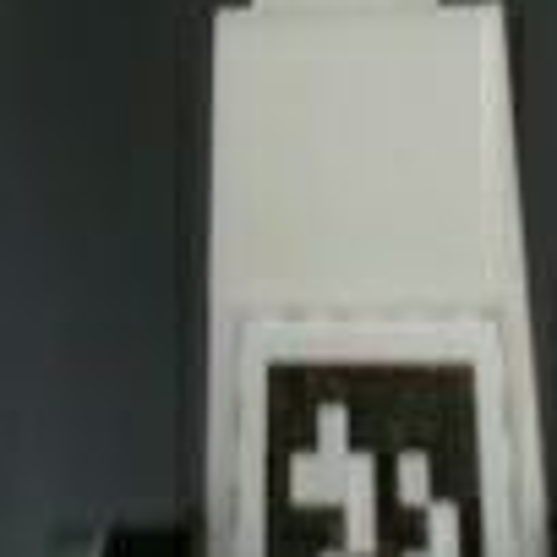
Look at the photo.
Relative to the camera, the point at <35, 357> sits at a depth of 7 in.
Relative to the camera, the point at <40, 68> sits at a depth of 7 in.
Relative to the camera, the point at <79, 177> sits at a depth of 7 in.
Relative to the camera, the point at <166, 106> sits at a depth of 7 in.
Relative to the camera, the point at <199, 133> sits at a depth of 7 in.
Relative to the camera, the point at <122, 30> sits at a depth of 7 in.
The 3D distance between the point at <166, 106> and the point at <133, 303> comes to 1 in.
